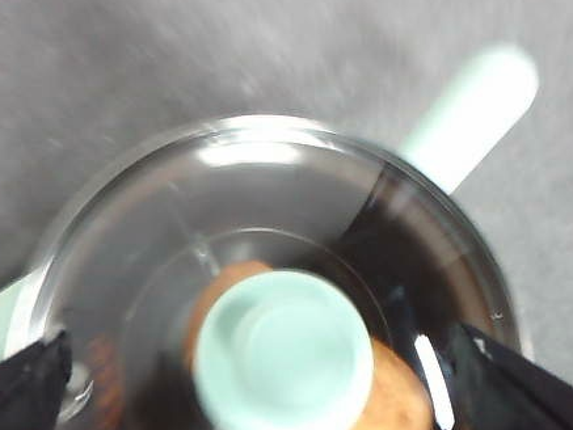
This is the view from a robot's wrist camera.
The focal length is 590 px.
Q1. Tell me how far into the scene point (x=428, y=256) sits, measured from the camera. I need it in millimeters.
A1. 204 mm

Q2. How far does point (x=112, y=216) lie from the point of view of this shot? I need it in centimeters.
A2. 18.9 cm

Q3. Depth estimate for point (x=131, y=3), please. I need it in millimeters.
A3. 369 mm

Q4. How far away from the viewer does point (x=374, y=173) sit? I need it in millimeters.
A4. 203 mm

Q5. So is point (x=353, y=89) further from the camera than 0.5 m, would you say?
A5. no

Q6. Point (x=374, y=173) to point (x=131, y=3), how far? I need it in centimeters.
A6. 24.1 cm

